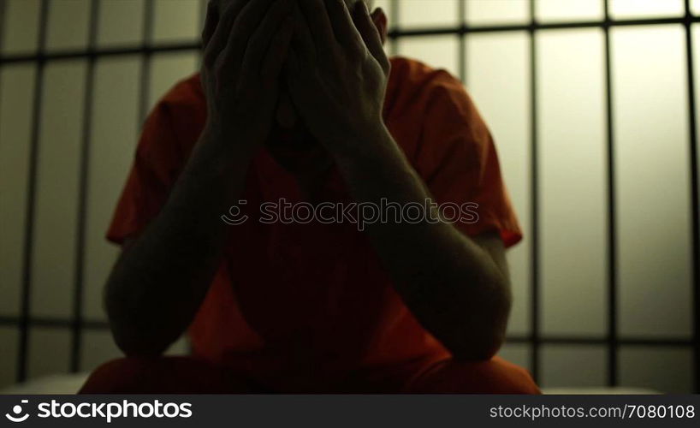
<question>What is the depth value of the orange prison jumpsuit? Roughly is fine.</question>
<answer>87 cm</answer>
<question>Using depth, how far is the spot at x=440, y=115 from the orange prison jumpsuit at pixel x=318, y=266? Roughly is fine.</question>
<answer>23 cm</answer>
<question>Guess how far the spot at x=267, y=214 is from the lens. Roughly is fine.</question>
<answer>89 cm</answer>
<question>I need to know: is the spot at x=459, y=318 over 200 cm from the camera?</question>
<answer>nope</answer>
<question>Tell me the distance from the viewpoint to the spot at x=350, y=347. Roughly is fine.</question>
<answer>86 cm</answer>
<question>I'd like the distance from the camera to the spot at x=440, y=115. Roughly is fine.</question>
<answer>87 cm</answer>
